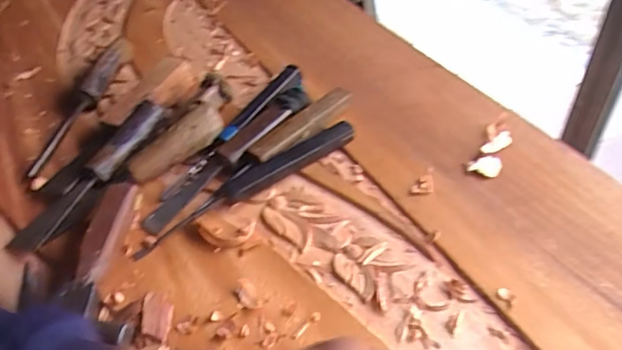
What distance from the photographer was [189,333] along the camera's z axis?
0.380 m

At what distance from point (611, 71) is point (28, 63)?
1313mm

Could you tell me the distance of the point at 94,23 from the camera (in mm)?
757

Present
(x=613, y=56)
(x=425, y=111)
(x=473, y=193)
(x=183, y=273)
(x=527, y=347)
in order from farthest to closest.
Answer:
(x=613, y=56) → (x=425, y=111) → (x=473, y=193) → (x=183, y=273) → (x=527, y=347)

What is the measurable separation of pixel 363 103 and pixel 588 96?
1.053 m

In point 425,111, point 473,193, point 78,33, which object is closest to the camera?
point 473,193

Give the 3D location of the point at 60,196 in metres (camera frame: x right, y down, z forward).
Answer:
(-0.239, 0.021, 0.481)

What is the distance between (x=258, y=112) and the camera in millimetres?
544

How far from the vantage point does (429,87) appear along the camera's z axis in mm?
590

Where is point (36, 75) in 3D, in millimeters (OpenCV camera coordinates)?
(-357, -130, 657)

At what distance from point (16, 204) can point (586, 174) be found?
54.2 centimetres

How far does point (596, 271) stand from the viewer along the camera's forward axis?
0.403 metres

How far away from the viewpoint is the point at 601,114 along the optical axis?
1.404 m

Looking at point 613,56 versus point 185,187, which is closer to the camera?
point 185,187

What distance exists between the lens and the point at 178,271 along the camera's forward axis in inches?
16.64

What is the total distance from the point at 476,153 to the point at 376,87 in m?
0.154

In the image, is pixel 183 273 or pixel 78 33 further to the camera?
pixel 78 33

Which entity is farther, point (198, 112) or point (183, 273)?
point (198, 112)

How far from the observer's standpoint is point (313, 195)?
48.4 centimetres

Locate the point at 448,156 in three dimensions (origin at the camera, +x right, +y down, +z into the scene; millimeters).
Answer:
(135, -19, 506)

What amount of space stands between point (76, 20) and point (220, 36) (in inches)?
9.83

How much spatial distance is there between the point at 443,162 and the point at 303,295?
197 mm

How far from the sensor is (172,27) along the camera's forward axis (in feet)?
2.466
